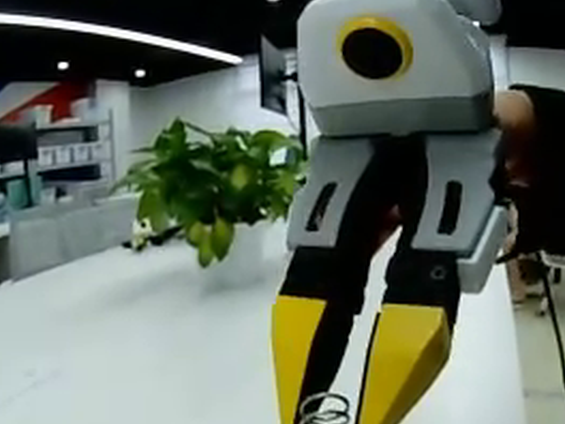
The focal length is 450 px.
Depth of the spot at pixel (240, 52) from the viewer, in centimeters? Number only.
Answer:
639.1
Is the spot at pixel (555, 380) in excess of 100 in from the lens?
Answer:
nope
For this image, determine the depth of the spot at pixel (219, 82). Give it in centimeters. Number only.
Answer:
670.1
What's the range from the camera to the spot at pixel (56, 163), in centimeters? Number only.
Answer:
573.6
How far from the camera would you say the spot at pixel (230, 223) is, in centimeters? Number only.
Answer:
83.7
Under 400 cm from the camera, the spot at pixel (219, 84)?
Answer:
nope
